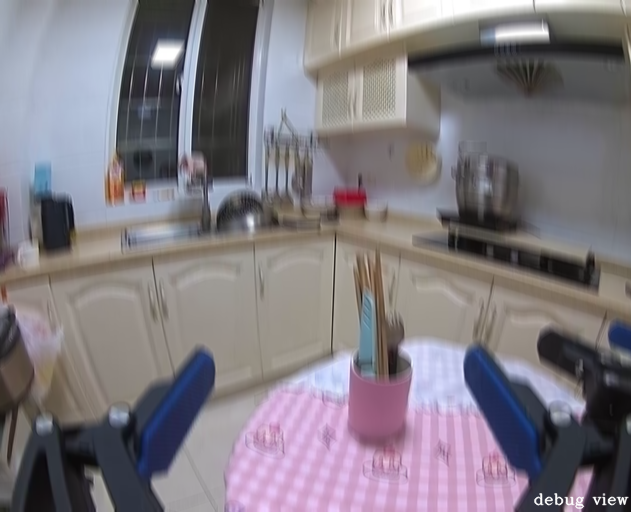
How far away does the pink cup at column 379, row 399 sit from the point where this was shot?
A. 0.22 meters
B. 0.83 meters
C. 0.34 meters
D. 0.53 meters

C

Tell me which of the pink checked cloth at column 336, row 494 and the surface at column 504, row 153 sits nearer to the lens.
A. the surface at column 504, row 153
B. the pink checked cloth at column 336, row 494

B

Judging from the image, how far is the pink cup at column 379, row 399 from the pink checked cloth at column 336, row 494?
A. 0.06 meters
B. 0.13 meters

B

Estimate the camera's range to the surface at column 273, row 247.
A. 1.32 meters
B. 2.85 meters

A

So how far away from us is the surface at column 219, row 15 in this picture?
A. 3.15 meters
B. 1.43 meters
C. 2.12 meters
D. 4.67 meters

B

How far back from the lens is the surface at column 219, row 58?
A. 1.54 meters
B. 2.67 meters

A

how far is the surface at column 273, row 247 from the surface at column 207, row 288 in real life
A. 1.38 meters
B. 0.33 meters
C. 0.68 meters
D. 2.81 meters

B

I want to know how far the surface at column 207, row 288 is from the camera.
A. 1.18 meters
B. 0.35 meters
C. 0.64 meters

A

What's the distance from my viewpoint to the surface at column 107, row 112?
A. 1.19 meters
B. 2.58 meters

A

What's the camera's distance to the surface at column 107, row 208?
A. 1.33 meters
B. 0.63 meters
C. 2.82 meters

A

